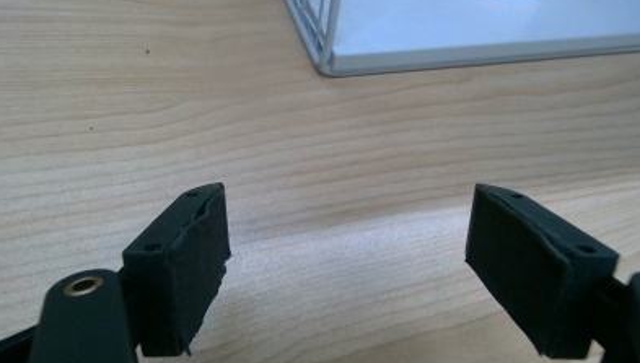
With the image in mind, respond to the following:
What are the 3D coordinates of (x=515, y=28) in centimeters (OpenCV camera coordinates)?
(11.5, -9.0, 21.1)

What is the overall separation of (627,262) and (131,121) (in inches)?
8.55

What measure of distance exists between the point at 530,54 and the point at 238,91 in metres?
0.17

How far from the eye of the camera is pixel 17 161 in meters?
0.14

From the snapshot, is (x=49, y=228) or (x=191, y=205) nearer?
(x=191, y=205)

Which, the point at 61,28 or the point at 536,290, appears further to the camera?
the point at 61,28

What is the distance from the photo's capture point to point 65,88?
0.523 ft

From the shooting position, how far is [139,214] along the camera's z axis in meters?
0.13

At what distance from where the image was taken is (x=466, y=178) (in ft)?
0.53

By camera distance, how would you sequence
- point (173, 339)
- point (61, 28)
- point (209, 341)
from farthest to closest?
point (61, 28) > point (209, 341) > point (173, 339)

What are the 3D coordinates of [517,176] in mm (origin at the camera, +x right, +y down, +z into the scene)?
(91, -2, 165)

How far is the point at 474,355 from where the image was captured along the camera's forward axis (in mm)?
117

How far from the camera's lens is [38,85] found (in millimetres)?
158

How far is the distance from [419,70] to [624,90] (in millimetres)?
128

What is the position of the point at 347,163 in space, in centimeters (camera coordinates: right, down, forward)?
(1.2, -0.8, 15.6)

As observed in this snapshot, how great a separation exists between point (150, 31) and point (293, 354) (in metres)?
0.18

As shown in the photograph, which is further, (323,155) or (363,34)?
(363,34)

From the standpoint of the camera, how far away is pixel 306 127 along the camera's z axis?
16.5 centimetres

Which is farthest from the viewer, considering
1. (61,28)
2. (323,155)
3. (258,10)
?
(258,10)

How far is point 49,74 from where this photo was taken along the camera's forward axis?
0.16 metres

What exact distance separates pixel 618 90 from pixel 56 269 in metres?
0.30

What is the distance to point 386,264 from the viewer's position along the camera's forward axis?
0.13m

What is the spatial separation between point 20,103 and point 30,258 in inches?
3.07
